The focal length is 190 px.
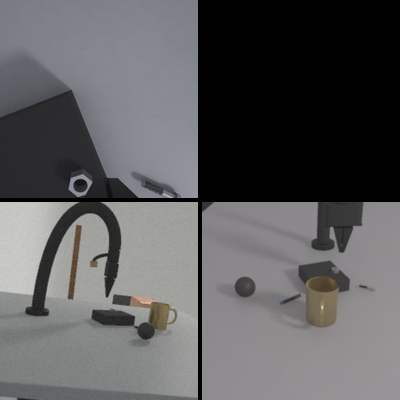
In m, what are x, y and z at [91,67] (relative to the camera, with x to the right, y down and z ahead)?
(-0.008, -0.034, 0.199)

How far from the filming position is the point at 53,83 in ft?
0.650

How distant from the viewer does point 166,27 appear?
0.201m

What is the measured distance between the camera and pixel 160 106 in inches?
8.30

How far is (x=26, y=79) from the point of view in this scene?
195 millimetres

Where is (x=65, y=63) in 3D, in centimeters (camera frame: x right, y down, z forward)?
(-3.6, -3.8, 19.6)

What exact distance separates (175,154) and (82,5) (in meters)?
0.194

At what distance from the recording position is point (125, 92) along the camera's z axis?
206 mm

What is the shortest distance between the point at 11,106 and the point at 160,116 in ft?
0.543

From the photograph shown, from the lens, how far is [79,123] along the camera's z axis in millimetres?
167

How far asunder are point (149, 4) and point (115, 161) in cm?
17.4

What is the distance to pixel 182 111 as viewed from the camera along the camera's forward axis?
8.42 inches

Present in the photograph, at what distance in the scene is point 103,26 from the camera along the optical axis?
19.5 cm

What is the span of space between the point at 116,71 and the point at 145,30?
5.2 centimetres

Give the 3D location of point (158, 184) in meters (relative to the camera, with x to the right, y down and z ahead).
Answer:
(0.070, 0.101, 0.223)

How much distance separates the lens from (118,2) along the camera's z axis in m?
0.193

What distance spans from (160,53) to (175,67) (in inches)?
0.87
